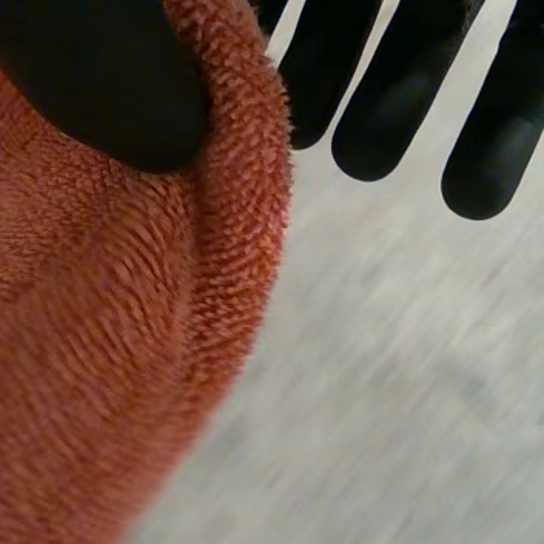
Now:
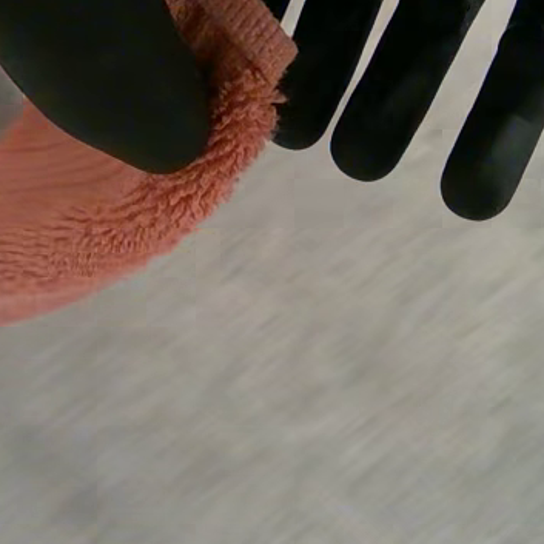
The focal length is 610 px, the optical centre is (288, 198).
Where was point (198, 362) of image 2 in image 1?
out of view
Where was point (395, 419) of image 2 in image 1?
out of view
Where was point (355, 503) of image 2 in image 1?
out of view
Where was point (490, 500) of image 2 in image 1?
out of view
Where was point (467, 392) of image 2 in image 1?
out of view
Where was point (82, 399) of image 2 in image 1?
out of view
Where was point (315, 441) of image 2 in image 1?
out of view
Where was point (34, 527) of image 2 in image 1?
out of view
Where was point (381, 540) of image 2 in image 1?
out of view
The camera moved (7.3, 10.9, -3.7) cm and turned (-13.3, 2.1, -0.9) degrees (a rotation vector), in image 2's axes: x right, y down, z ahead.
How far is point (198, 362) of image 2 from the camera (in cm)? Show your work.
In image 1: out of view, so can't triangulate
Depth ≈ 49.1 cm
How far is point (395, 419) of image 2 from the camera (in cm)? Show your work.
In image 1: out of view, so can't triangulate
Depth ≈ 49.9 cm
